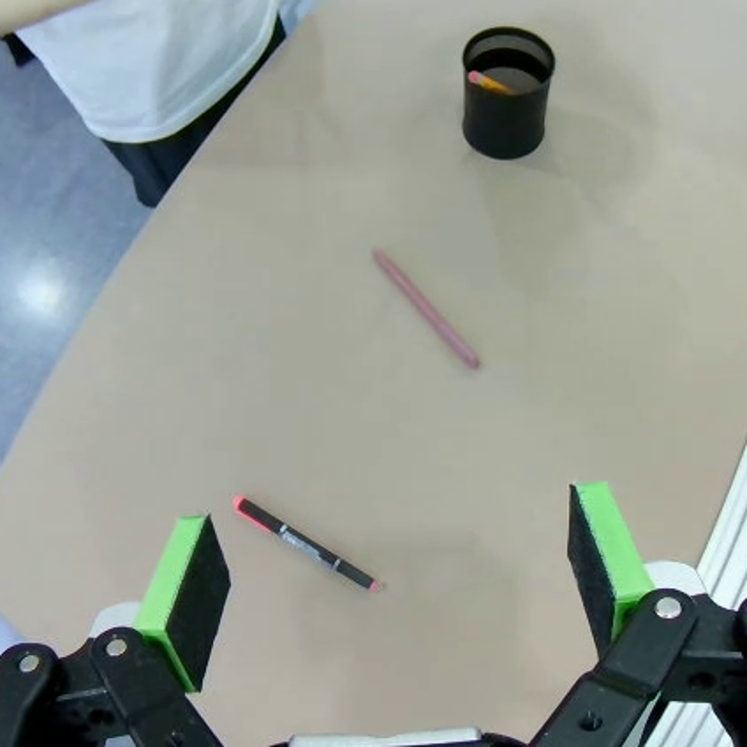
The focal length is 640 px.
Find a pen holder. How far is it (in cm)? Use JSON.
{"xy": [510, 59], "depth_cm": 54.7}
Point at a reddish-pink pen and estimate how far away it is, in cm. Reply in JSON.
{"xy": [384, 261], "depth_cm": 57.8}
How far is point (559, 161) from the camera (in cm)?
59.4
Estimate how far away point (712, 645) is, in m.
0.093
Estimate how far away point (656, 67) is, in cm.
61.9
